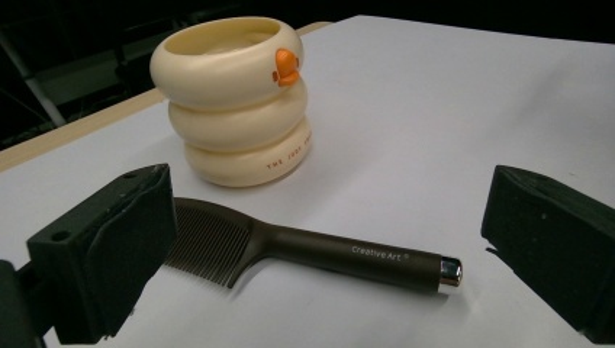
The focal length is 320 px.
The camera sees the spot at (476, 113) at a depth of 0.294m.
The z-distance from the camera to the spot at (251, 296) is 0.171m.
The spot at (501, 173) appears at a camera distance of 0.074m.
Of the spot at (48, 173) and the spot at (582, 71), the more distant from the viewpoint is the spot at (582, 71).
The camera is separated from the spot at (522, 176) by 0.072m.
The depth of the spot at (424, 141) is 0.267m.
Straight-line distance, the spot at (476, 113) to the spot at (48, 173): 0.392m.
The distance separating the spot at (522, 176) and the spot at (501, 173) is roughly 0.004m.
